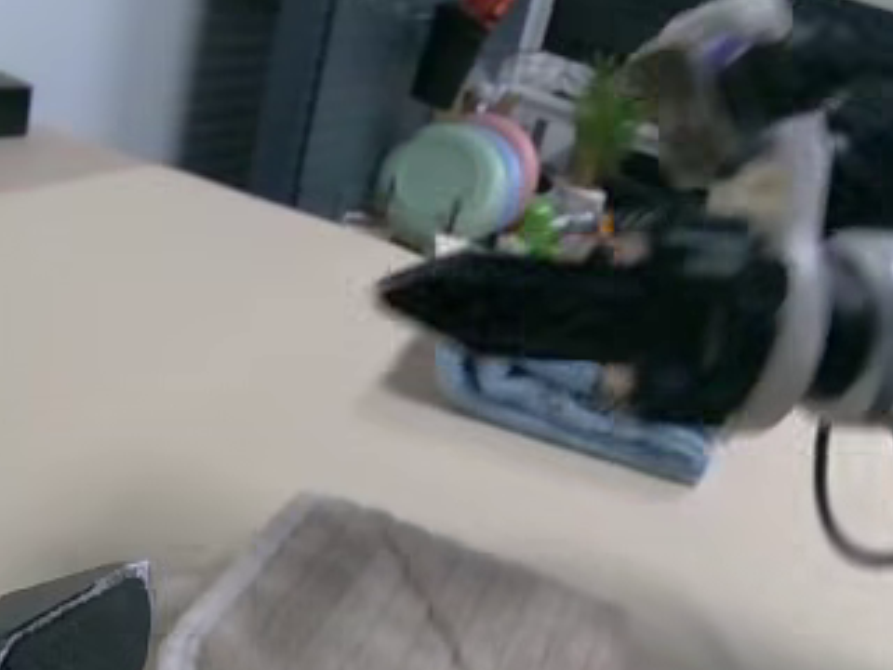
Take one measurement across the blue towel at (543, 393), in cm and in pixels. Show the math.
Actual size ~ 14.4 cm
Edge pixels: (435, 359), (709, 446)
Size in the image = sqrt((709 - 435)**2 + (446 - 359)**2) = 287 px
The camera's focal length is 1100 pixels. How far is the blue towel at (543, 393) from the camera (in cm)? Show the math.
Distance from the camera = focal length * actual size / size in the image = 1100 * 14.4 / 287 = 55.2 cm
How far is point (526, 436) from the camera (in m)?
0.554
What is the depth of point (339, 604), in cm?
35.3
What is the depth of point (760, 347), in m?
0.304
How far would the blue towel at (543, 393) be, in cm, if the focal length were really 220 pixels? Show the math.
Distance from the camera = focal length * actual size / size in the image = 220 * 14.4 / 287 = 11.0 cm
